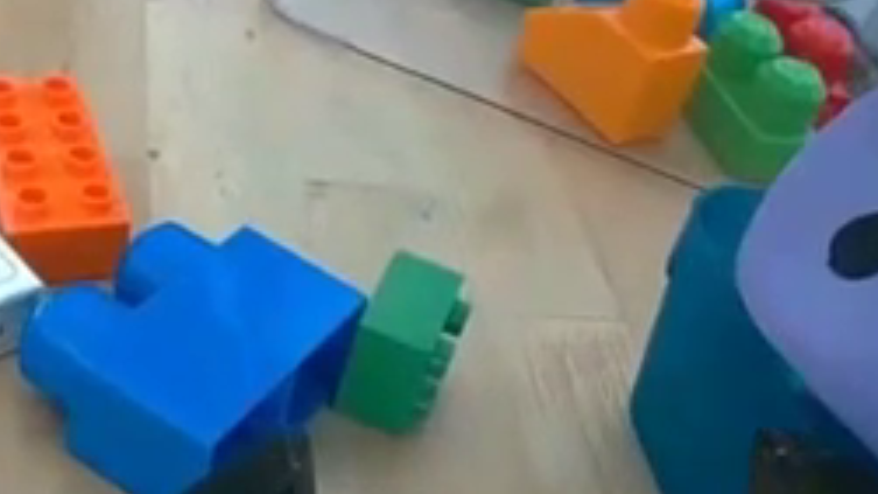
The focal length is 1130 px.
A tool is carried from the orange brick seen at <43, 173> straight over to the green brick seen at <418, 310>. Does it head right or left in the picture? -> Right
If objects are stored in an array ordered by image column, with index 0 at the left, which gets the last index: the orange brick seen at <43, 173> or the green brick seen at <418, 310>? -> The green brick
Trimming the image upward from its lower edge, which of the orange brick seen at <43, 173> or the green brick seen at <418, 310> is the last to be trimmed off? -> The orange brick
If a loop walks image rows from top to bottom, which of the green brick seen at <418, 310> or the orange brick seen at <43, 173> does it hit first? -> The orange brick
